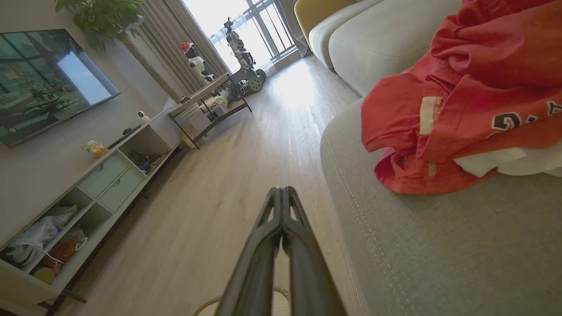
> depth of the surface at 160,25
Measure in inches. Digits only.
125.4
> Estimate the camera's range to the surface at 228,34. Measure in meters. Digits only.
3.047
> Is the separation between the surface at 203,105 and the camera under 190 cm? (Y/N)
N
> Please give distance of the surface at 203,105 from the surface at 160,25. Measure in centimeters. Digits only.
155.6
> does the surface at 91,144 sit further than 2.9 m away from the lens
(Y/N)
N
